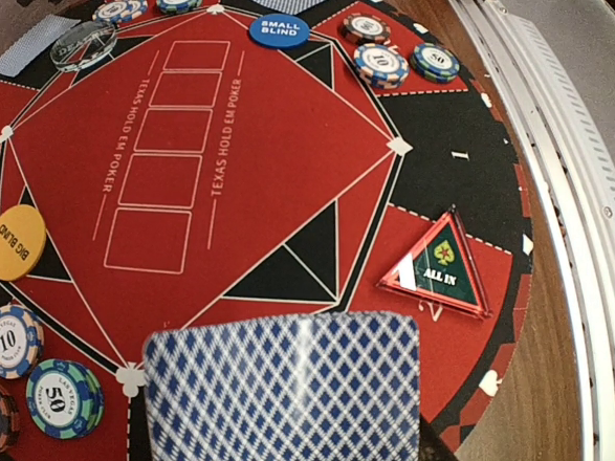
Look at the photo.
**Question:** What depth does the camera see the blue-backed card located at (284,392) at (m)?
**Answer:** 0.060m or so.

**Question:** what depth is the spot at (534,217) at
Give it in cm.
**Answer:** 21.3cm or so.

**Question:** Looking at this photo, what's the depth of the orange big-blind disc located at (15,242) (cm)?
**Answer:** Close to 16.0cm.

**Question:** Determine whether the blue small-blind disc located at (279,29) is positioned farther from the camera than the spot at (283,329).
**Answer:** yep

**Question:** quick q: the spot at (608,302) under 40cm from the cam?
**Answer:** yep

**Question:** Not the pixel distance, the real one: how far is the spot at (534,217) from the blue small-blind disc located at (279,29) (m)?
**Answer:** Around 0.239m, point to point.

